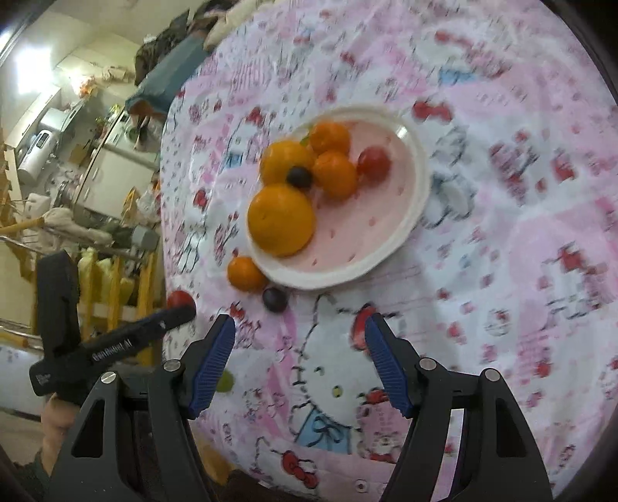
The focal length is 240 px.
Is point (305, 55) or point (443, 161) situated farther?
point (305, 55)

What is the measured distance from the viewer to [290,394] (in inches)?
7.39

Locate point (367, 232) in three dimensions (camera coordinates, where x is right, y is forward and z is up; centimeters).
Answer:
(5.8, 19.7, 2.1)

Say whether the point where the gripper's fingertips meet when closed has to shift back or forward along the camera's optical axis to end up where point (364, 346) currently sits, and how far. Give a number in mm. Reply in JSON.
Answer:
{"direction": "forward", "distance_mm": 38}

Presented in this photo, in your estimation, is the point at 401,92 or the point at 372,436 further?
the point at 401,92

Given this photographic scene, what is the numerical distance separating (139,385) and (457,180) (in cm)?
22.7

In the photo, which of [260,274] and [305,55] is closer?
[260,274]

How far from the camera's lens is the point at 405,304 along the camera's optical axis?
0.16 metres

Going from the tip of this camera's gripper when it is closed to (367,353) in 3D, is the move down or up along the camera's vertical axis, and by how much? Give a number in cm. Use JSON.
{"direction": "down", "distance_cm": 3.6}

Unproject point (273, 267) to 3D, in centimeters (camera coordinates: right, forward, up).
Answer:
(-2.4, 22.0, -0.9)

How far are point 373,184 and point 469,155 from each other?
0.09m

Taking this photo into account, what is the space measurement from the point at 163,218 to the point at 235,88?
0.31 meters

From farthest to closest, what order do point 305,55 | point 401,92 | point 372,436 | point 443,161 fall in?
point 305,55 > point 401,92 > point 443,161 > point 372,436

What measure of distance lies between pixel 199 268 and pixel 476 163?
0.34 meters

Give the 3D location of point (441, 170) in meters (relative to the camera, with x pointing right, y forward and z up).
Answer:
(0.114, 0.158, 0.070)

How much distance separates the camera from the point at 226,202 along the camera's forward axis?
29.6 centimetres

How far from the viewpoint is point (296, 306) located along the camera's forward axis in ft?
0.72

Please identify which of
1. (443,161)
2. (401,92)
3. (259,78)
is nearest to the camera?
(443,161)

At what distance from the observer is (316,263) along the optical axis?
0.693 feet

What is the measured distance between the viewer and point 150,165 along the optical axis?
2.13m

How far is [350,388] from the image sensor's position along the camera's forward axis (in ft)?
0.52

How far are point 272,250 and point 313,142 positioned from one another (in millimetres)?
118

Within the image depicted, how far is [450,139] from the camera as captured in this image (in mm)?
153

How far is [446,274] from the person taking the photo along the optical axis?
0.452 ft

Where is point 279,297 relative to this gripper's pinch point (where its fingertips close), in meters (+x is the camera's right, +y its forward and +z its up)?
(-0.020, 0.091, -0.001)

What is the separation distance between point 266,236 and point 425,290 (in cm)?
13.5

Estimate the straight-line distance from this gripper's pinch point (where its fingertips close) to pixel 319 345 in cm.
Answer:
7.6
